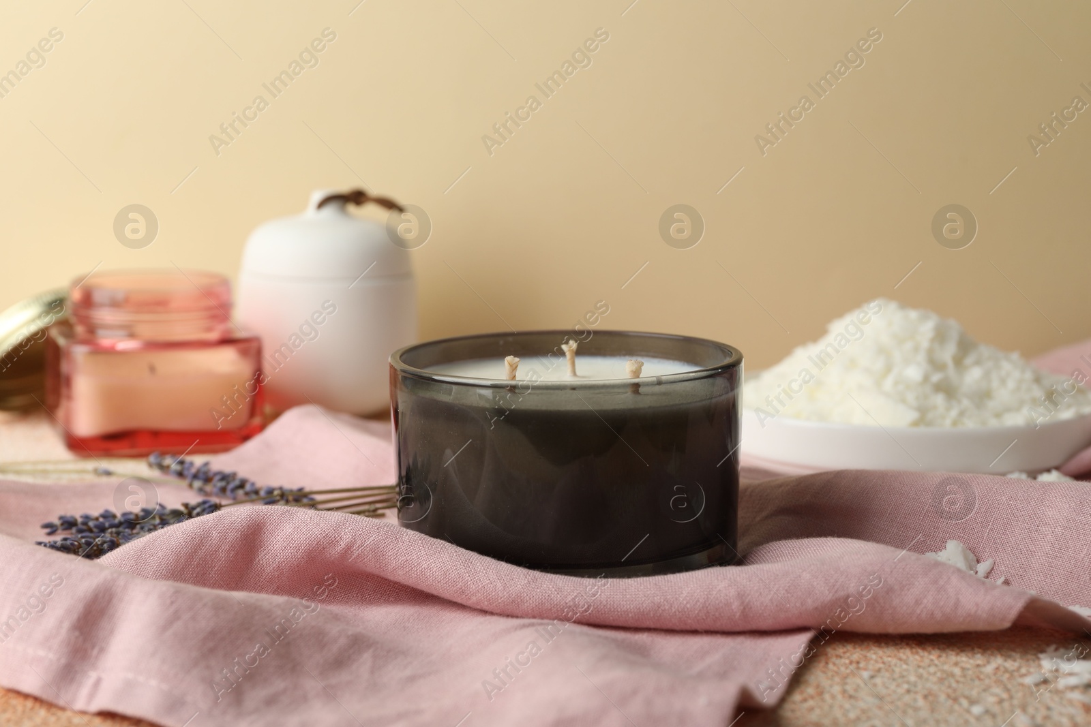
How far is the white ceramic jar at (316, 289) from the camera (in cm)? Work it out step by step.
Edges: (326, 190), (327, 408)
Real size ~ 9.2 cm
Size in the image = sqrt((327 - 326)**2 + (408 - 190)**2) = 218 px
Focal length ~ 2220 px
Distance = focal length * real size / size in the image = 2220 * 9.2 / 218 = 93.7 cm
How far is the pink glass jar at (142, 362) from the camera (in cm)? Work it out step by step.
Edges: (46, 362), (261, 362)
Real size ~ 8.6 cm
Size in the image = 261 - 46 = 215 px
Distance = focal length * real size / size in the image = 2220 * 8.6 / 215 = 88.8 cm
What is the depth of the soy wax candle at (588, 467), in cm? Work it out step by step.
Edges: (394, 452), (739, 452)
Real size ~ 11.1 cm
Size in the image = 739 - 394 = 345 px
Distance = focal length * real size / size in the image = 2220 * 11.1 / 345 = 71.4 cm
